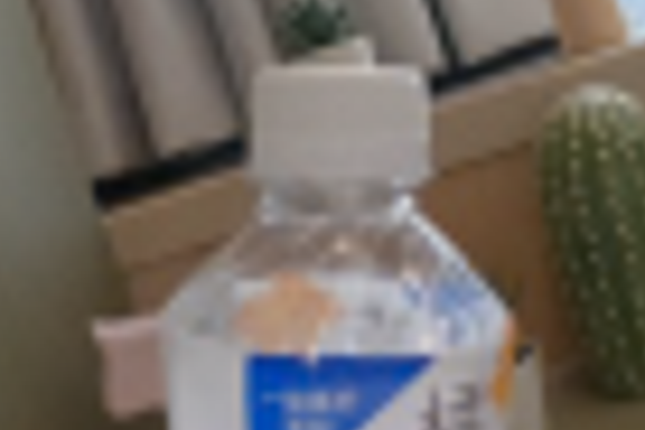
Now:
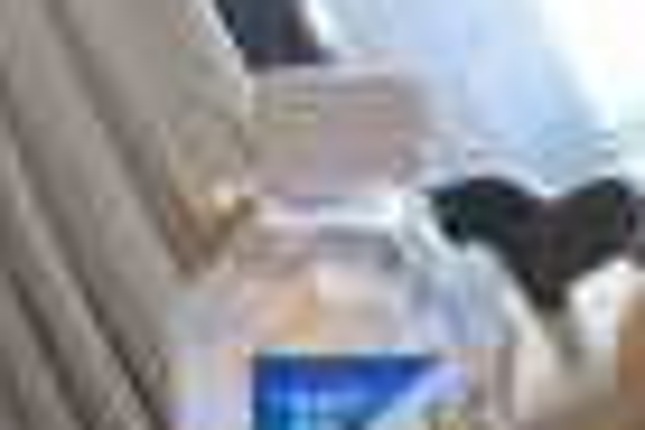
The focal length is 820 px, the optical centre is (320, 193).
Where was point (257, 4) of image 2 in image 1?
out of view
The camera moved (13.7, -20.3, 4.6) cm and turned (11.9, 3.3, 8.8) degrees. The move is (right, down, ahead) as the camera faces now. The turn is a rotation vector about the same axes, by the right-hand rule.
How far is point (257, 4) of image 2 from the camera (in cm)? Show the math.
Match in image 1: out of view, so can't triangulate
Depth: about 100.8 cm
